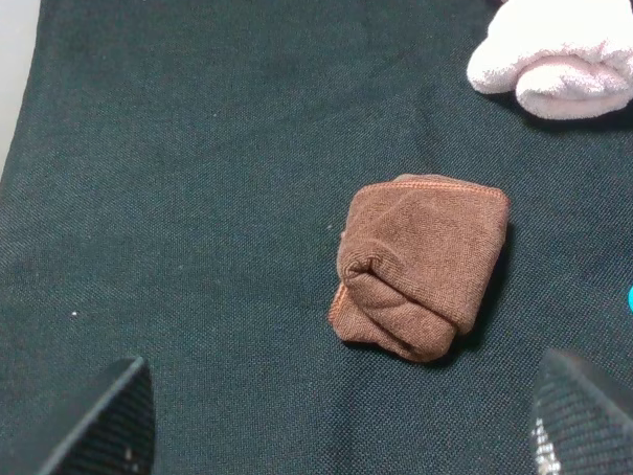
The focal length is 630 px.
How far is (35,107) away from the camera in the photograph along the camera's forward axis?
498mm

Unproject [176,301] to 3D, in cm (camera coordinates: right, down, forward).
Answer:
(-8.9, 4.1, 40.4)

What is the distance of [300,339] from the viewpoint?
385 millimetres

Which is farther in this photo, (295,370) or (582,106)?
(582,106)

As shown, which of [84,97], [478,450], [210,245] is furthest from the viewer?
[84,97]

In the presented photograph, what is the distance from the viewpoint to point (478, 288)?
0.360m

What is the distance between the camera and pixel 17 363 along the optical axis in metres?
0.388

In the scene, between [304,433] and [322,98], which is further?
[322,98]

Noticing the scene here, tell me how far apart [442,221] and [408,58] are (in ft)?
0.608

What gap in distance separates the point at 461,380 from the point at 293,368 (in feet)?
0.322

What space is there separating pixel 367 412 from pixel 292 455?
0.158ft

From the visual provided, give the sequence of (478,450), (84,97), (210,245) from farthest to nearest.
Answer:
(84,97) → (210,245) → (478,450)

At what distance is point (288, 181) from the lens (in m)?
0.448

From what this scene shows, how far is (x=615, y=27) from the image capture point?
402 mm

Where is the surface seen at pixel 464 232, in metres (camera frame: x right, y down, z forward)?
(0.086, -0.003, 0.370)

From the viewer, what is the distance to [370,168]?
0.450 m

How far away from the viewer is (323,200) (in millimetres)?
438

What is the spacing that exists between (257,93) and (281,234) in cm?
13.1

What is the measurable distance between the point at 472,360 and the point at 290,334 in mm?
109

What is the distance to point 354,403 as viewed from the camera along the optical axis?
362mm

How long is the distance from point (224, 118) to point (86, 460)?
0.415 metres

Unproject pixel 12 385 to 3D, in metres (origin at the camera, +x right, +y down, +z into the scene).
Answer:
(-0.180, 0.088, 0.381)

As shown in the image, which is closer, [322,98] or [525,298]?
[525,298]
